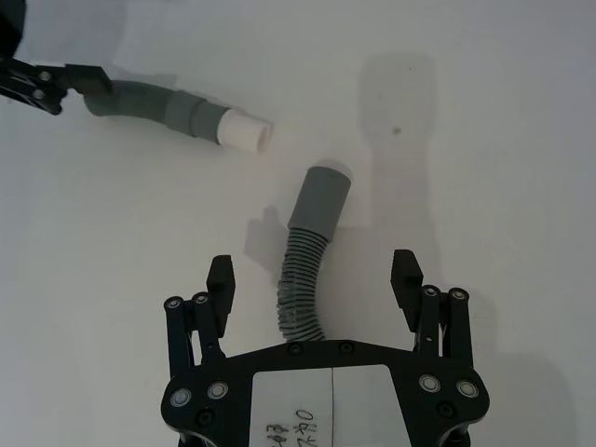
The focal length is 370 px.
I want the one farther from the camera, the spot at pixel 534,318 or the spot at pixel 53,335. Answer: The spot at pixel 53,335.
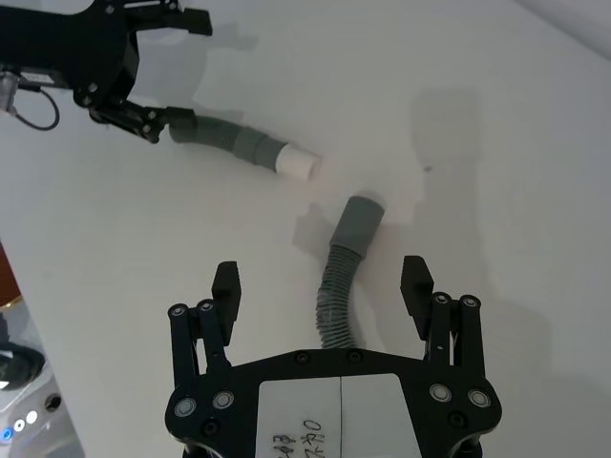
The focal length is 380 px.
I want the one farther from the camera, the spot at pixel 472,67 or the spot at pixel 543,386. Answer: The spot at pixel 472,67.
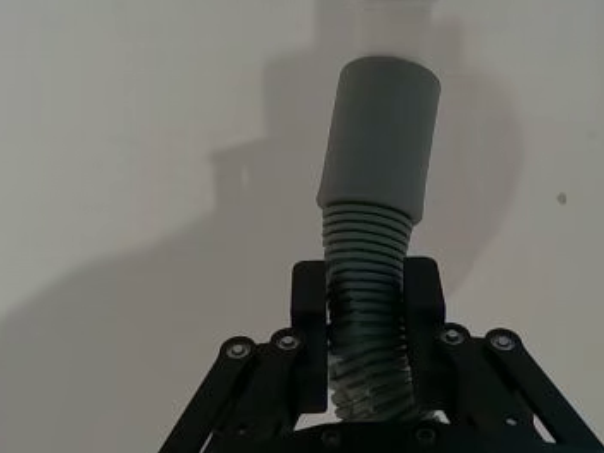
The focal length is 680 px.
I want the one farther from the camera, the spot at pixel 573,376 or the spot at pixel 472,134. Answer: The spot at pixel 573,376.
